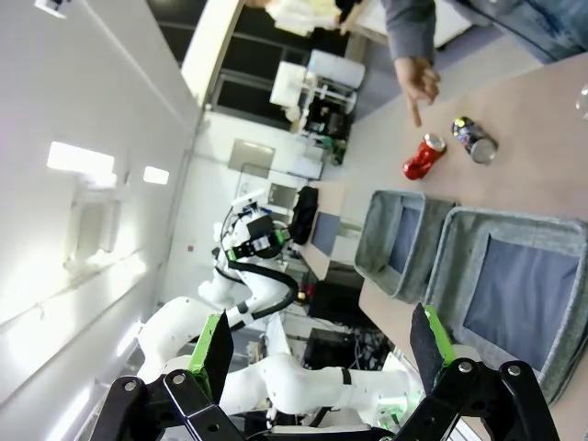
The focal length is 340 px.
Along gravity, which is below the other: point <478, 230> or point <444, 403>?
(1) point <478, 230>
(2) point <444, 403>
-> (1) point <478, 230>
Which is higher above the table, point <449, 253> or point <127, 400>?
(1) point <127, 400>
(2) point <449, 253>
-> (1) point <127, 400>
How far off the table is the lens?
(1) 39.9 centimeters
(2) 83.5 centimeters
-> (1) 39.9 centimeters
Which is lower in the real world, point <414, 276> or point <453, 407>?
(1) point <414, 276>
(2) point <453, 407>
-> (1) point <414, 276>
